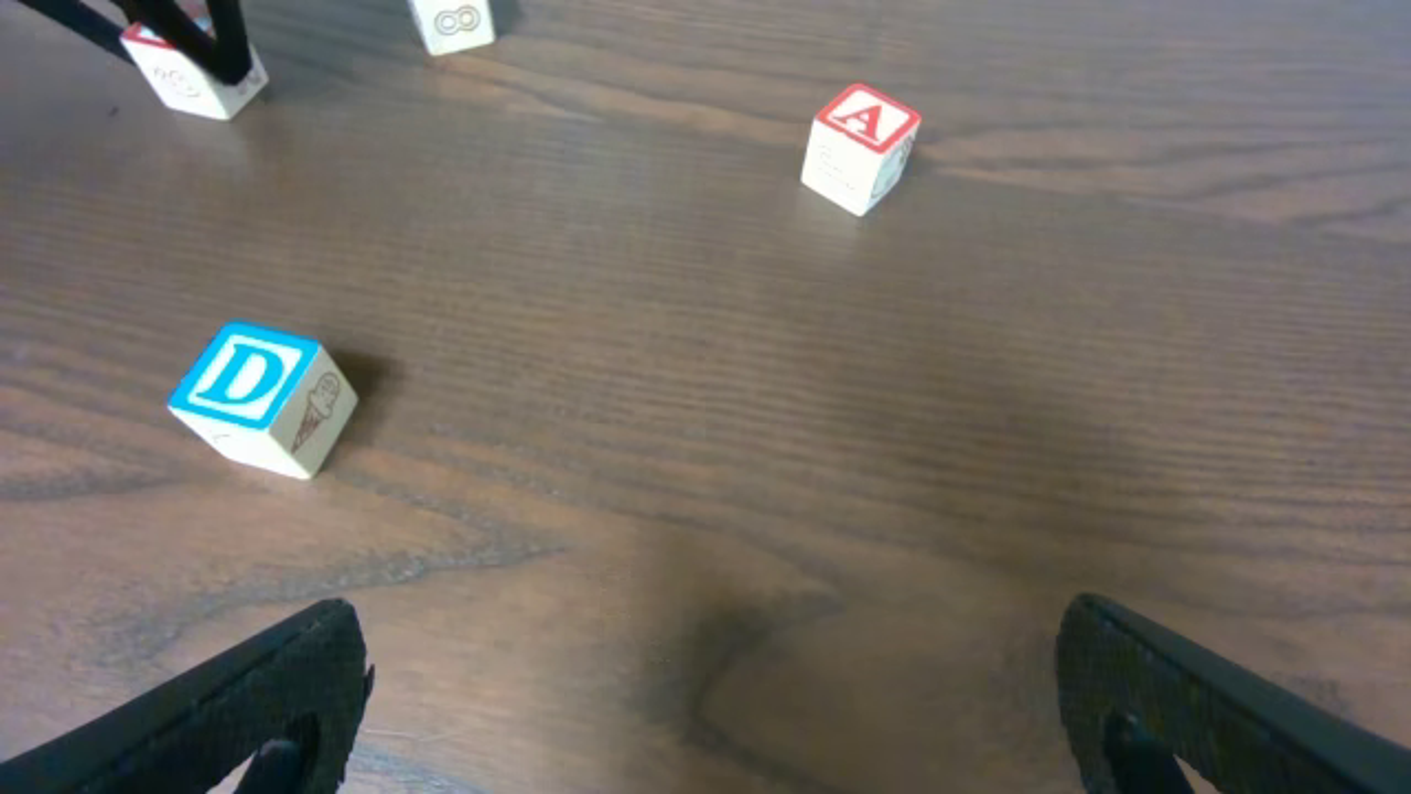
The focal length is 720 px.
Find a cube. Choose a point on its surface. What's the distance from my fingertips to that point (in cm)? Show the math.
Where the fingertips would meet: at (697, 656), depth ≈ 9.5 cm
Cube: at (261, 398), depth ≈ 18.9 cm
Forward = object depth - fingertip depth = 18.9 - 9.5 = 9.4 cm
Right of the fingertips ≈ -11.6 cm
Down from the fingertips ≈ -3.4 cm
Straight-line distance = √(forward² + right² + down²) = √(9.4² + (-11.6)² + (-3.4)²) = 15.3 cm
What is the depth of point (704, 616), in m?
0.20
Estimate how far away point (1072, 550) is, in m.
0.21
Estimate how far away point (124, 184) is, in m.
0.27
